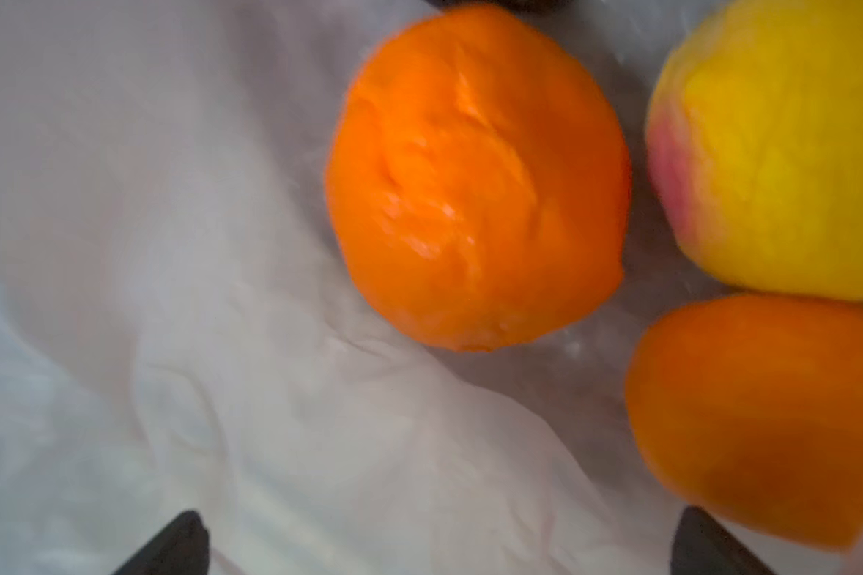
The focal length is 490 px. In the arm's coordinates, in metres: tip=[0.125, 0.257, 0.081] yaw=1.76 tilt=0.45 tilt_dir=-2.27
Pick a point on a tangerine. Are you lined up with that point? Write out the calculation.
Tangerine: pixel (776, 390)
Spot straight below the gripper: (505, 395)
Gap right in the picture ≈ 0.061 m
Gap up in the picture ≈ 0.026 m
Picture right, in the arm's axes = (cos(yaw), sin(yaw)) = (cos(1.76), sin(1.76)) = (-0.188, 0.982)
Picture up, in the arm's axes = (-sin(yaw), cos(yaw)) = (-0.982, -0.188)
Move = gap right · picture right + gap up · picture up = 0.061 · (-0.188, 0.982) + 0.026 · (-0.982, -0.188) = (-0.037, 0.055) m
New position = tip + move = (0.125, 0.257) + (-0.037, 0.055) = (0.088, 0.312) m
Distance to move = √((-0.037)² + 0.055²) = 0.066 m
Lined up (within 0.02 m)? 0.066 ≥ 0.02, so no
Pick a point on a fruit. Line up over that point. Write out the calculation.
Fruit: pixel (859, 109)
Spot straight below the gripper: (505, 395)
Gap right in the picture ≈ 0.067 m
Gap up in the picture ≈ 0.074 m
Picture right, in the arm's axes = (cos(yaw), sin(yaw)) = (cos(1.76), sin(1.76)) = (-0.188, 0.982)
Picture up, in the arm's axes = (-sin(yaw), cos(yaw)) = (-0.982, -0.188)
Move = gap right · picture right + gap up · picture up = 0.067 · (-0.188, 0.982) + 0.074 · (-0.982, -0.188) = (-0.085, 0.052) m
New position = tip + move = (0.125, 0.257) + (-0.085, 0.052) = (0.040, 0.309) m
Distance to move = √((-0.085)² + 0.052²) = 0.100 m
Already lined up (within 0.02 m)? 0.100 ≥ 0.02, so no
